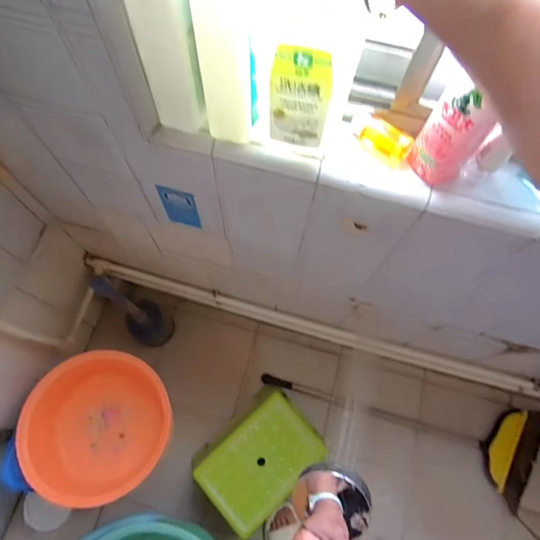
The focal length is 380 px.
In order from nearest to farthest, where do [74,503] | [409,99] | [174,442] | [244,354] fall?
1. [409,99]
2. [74,503]
3. [174,442]
4. [244,354]

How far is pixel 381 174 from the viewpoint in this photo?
1.746 ft

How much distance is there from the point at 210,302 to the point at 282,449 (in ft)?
1.557

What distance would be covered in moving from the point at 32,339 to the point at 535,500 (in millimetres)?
1575

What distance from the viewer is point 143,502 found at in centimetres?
109.2

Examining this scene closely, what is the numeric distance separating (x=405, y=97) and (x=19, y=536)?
4.600ft

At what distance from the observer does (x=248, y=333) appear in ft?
4.352

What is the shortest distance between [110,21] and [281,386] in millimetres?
1103

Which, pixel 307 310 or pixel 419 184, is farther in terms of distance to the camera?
pixel 307 310

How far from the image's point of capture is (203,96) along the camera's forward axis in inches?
18.92

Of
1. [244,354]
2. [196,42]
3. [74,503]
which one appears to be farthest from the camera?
[244,354]

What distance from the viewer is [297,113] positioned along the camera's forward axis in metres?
0.447

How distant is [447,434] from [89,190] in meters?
1.287

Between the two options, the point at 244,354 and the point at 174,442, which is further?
the point at 244,354

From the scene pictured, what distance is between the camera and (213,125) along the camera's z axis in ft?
1.679

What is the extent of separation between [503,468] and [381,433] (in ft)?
1.272

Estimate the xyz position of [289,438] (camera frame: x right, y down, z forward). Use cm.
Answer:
(5.1, 43.1, 97.8)

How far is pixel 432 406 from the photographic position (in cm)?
128.8

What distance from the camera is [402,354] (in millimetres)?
1302

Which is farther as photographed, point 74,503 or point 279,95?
point 74,503

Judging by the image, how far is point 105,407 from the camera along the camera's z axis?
0.996 metres

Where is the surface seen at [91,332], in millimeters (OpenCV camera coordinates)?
(-607, 211, 1299)

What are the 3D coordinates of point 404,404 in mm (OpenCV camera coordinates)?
(458, 456, 1300)
